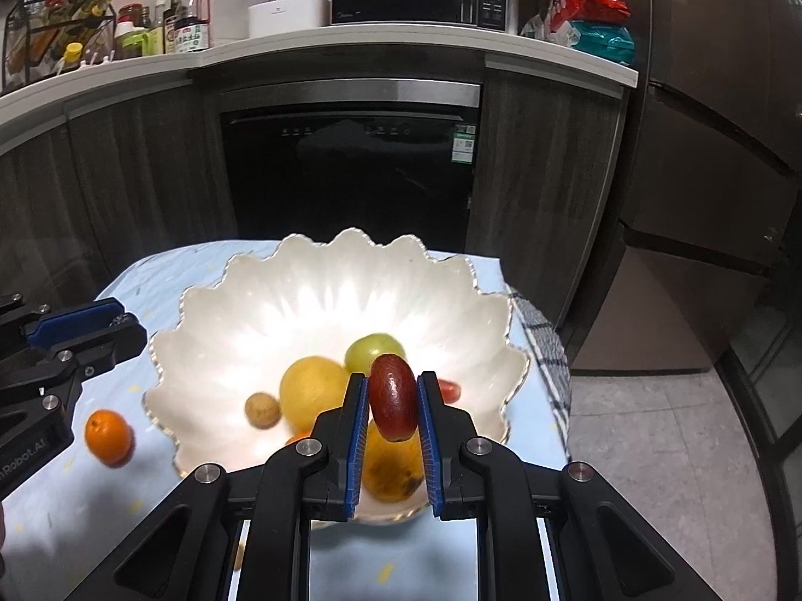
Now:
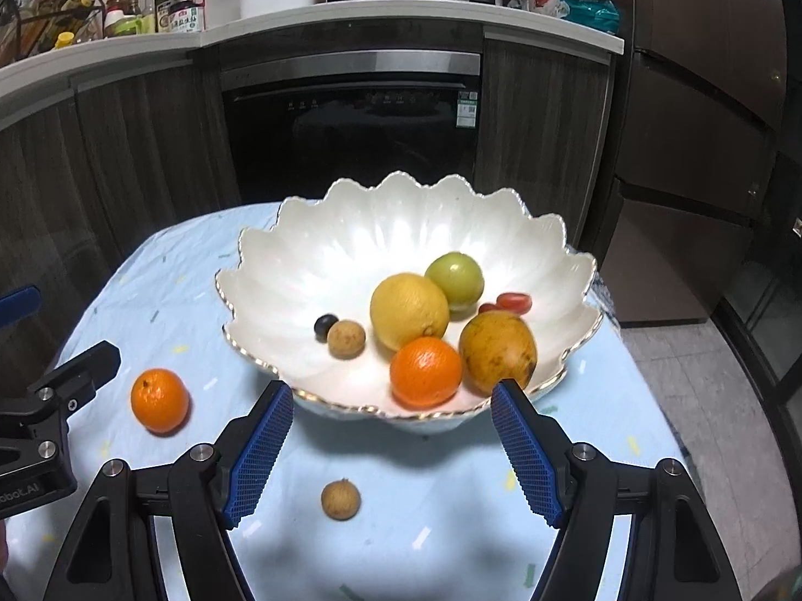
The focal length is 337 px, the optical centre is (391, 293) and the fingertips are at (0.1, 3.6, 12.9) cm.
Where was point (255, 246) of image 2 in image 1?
[197, 304]
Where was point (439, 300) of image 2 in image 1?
[338, 393]
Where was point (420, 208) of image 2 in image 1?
[371, 269]
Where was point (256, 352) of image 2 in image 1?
[170, 419]
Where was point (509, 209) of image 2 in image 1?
[459, 282]
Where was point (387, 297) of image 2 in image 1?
[290, 383]
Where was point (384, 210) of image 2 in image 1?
[334, 269]
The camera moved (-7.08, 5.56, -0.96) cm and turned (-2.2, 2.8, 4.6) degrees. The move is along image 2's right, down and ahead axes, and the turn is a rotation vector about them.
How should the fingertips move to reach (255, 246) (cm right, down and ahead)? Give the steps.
Match in image 1: (197, 304)
Lens distortion: too large to triangulate
Depth by eye ≈ 27.1 cm
Right of the camera ≈ -11.7 cm
Down from the camera ≈ -4.1 cm
From the fingertips = (right, down, depth) - fingertips = (-11.7, -4.1, 27.1) - (0.1, 3.6, 12.9) = (-11.8, -7.7, 14.2) cm
Between the fingers? no
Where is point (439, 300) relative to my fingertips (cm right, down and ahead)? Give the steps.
Match in image 1: (338, 393)
Lens distortion: small
With the camera's turn undone = (338, 393) rotated by (2.2, -2.8, -4.6) degrees = (329, 384)
Parallax in x = 329 - 439 = -110 px
Pixels from centre = 329 - 391 = -62 px
Depth = (focal length × move right - pixels from centre × move ahead) / parallax = (337 × (-7.08) - (-62) × (-0.96)) / (-110) = (-2385.96 - 59.52) / (-110) = -2445.48 / (-110) = 22.2 cm
Right of the camera = (x - centre x) × depth / focal length = (439 - 391) × 22.2 / 337 = 3.2 cm
Down from the camera = (y - centre y) × depth / focal length = (300 - 293) × 22.2 / 337 = 0.5 cm
From the fingertips = (right, down, depth) - fingertips = (3.2, 0.5, 22.2) - (0.1, 3.6, 12.9) = (3.1, -3.1, 9.3) cm
Between the fingers? no
